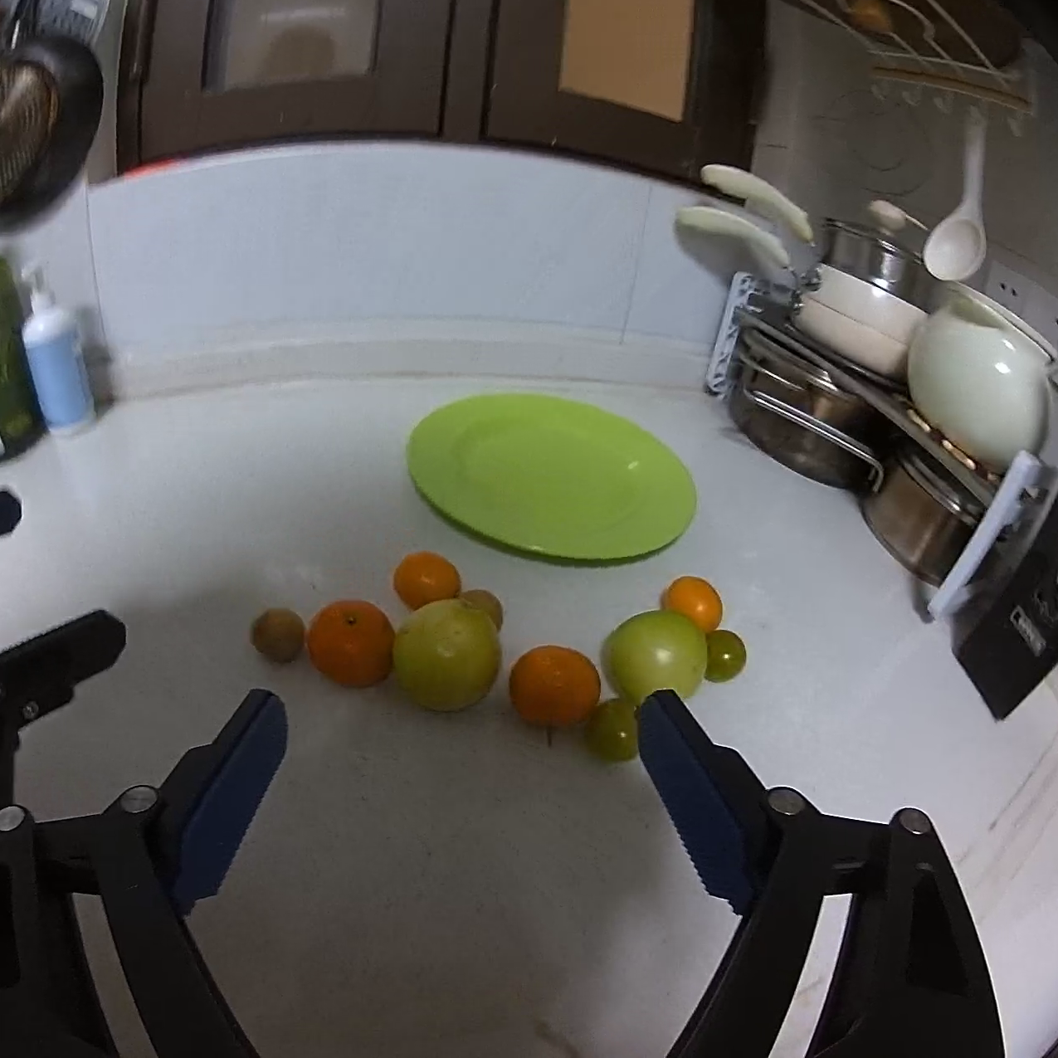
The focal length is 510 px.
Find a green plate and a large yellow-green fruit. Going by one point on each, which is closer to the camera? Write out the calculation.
Green plate: pixel (544, 475), depth ≈ 38.7 cm
Large yellow-green fruit: pixel (447, 647), depth ≈ 20.9 cm
Depths: 20.9 < 38.7
Closer to the camera: large yellow-green fruit
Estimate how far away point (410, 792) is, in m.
0.20
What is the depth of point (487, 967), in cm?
14.4
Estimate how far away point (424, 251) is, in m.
0.45
